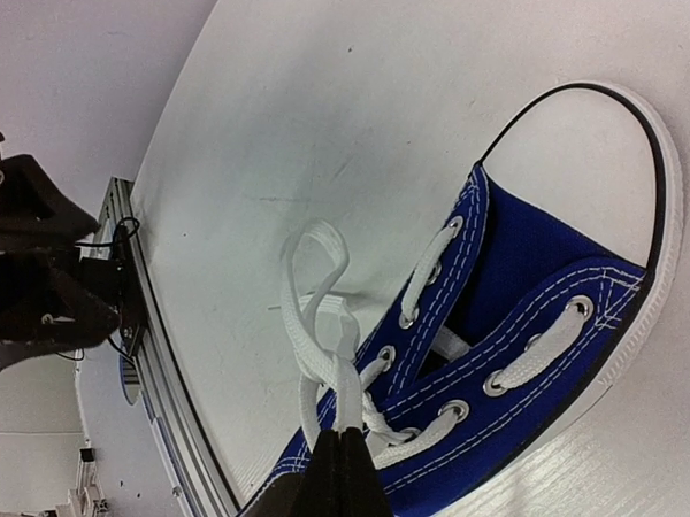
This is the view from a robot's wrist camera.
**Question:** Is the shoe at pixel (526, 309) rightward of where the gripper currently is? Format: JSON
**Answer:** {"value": true}

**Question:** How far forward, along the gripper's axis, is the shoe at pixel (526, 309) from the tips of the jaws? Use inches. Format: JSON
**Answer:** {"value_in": 1.0}

